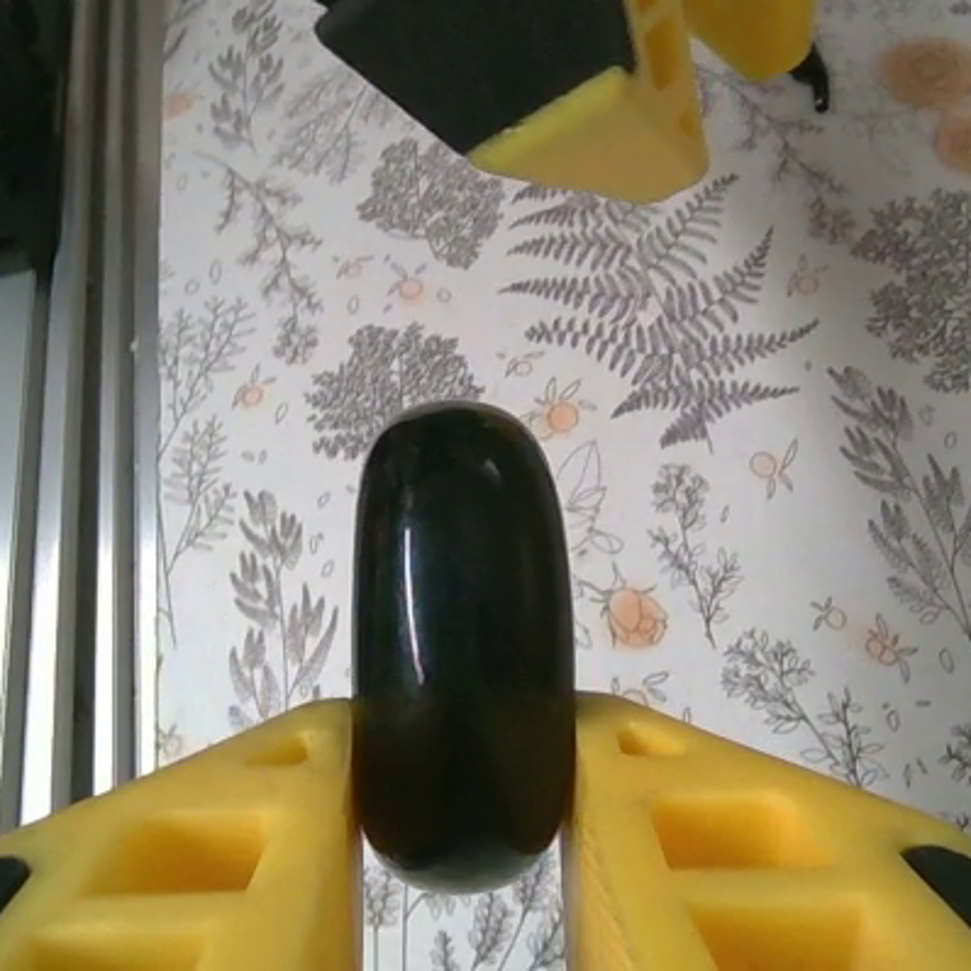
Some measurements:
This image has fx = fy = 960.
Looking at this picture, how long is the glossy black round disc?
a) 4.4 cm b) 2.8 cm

a

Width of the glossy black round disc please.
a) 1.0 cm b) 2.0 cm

b

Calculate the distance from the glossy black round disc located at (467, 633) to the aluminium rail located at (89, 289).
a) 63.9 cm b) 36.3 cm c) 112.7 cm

b

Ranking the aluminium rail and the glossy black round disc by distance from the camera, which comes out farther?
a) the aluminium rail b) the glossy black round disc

a

